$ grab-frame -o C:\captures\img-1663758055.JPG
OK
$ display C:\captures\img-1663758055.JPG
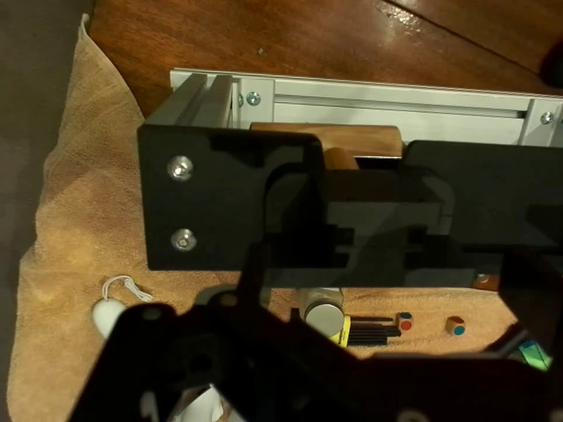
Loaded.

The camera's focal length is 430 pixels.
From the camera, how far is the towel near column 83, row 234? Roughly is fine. The towel near column 83, row 234 lies at roughly 51 centimeters from the camera.
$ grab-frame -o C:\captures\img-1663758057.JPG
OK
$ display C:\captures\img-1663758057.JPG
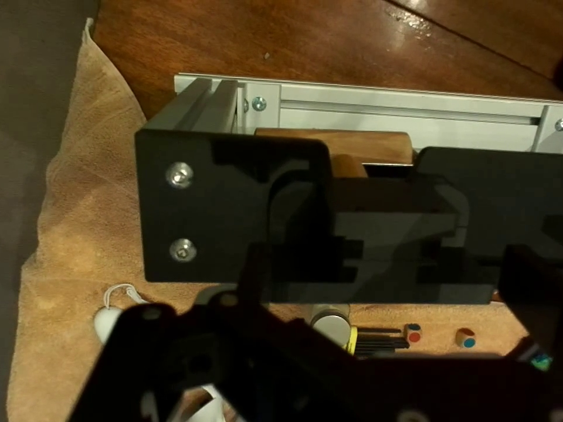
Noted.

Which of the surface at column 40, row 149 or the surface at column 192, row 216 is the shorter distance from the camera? The surface at column 40, row 149 and the surface at column 192, row 216 differ in depth, and the closer of them is the surface at column 192, row 216.
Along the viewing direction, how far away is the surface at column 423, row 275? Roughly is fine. As far as I can tell, the surface at column 423, row 275 is 18 centimeters from the camera.
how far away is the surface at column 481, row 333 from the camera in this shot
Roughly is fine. In camera coordinates, the surface at column 481, row 333 has a depth of 58 centimeters.
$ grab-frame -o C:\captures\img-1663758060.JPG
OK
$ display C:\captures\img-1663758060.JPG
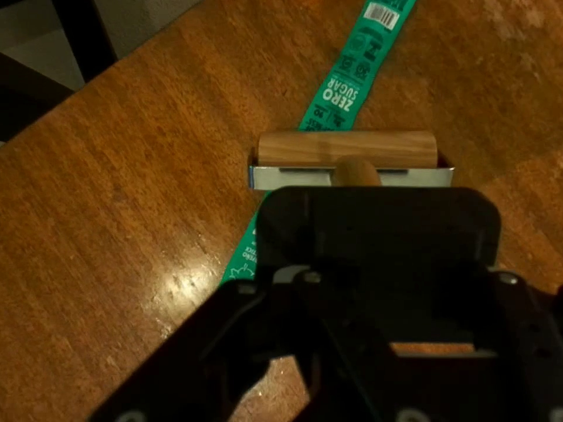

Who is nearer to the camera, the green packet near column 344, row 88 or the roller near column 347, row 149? Depth-wise, of the green packet near column 344, row 88 and the roller near column 347, row 149, the nearer is the roller.
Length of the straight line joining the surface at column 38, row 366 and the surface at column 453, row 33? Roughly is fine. Measured in 3D, the distance from the surface at column 38, row 366 to the surface at column 453, row 33 is 39 centimeters.
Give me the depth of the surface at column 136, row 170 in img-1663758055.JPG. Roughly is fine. The range from the camera to the surface at column 136, row 170 in img-1663758055.JPG is 45 centimeters.
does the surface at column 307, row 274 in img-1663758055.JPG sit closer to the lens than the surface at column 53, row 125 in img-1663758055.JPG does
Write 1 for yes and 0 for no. 1
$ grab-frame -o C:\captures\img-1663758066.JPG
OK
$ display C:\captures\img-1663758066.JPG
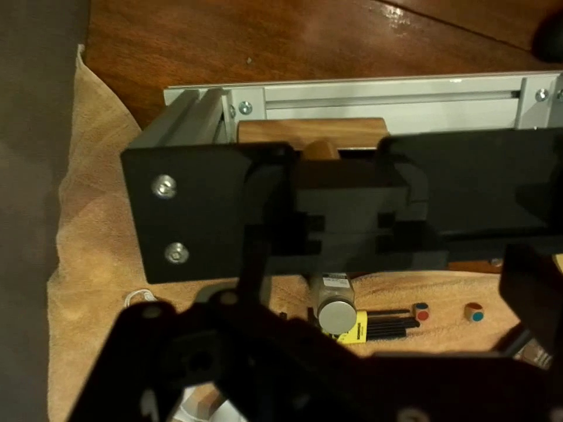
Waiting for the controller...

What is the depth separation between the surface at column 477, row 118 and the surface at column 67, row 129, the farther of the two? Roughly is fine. Subtracting the depth of the surface at column 477, row 118 from that of the surface at column 67, row 129 gives 78 centimeters.
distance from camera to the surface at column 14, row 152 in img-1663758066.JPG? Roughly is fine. The distance between the camera and the surface at column 14, row 152 in img-1663758066.JPG comes out to 126 centimeters.
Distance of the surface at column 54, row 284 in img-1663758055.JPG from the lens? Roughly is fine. The camera sees the surface at column 54, row 284 in img-1663758055.JPG at a depth of 53 centimeters.
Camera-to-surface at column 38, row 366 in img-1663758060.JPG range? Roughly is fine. The depth of the surface at column 38, row 366 in img-1663758060.JPG is 32 centimeters.
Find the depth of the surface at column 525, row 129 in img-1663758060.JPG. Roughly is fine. The surface at column 525, row 129 in img-1663758060.JPG lies at roughly 31 centimeters from the camera.
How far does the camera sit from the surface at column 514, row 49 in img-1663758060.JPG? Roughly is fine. The distance between the lens and the surface at column 514, row 49 in img-1663758060.JPG is 31 centimeters.
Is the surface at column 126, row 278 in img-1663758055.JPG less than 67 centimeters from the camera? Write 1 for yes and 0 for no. 1
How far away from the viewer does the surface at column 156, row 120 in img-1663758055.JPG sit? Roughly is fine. The surface at column 156, row 120 in img-1663758055.JPG sits 22 centimeters from the camera.
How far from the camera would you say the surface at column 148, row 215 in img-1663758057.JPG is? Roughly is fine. Along the camera's viewing axis, the surface at column 148, row 215 in img-1663758057.JPG is 21 centimeters out.
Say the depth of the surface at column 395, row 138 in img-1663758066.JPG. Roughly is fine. The distance between the lens and the surface at column 395, row 138 in img-1663758066.JPG is 23 centimeters.
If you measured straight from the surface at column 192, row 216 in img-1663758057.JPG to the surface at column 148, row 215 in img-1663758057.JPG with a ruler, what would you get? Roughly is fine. The surface at column 192, row 216 in img-1663758057.JPG and the surface at column 148, row 215 in img-1663758057.JPG sit about 2 centimeters from each other.
